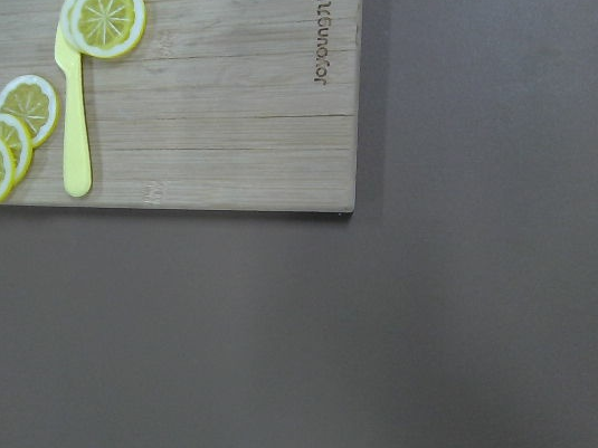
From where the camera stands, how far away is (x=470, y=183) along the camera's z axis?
1.104 ft

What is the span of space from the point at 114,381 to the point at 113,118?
0.196 meters

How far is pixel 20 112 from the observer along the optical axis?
1.318 ft

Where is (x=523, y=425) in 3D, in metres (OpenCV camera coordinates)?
(0.139, 0.124, 0.320)

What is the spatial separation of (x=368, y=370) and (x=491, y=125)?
18.0 cm

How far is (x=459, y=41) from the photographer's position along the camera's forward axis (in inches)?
13.52

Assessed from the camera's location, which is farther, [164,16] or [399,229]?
[164,16]

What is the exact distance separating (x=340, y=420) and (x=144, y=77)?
281 millimetres

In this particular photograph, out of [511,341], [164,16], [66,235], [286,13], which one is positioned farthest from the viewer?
[66,235]

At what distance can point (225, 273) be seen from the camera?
374mm

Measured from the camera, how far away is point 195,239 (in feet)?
1.252

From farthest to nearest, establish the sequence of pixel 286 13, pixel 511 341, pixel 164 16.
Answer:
1. pixel 164 16
2. pixel 286 13
3. pixel 511 341

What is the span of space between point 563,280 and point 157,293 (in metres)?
0.278

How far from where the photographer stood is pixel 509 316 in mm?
326

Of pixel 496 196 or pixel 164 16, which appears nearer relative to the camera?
pixel 496 196

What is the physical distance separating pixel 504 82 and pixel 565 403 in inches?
8.09

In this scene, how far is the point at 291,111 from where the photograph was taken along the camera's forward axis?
35.3cm

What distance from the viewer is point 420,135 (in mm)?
346

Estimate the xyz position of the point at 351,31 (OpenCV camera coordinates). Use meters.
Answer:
(0.035, -0.129, 0.345)

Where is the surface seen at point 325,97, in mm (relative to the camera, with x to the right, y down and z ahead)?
(18, -85, 347)

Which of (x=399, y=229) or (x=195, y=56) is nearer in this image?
(x=399, y=229)

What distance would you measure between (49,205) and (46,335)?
0.102 meters

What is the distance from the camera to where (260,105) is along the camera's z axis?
358 millimetres
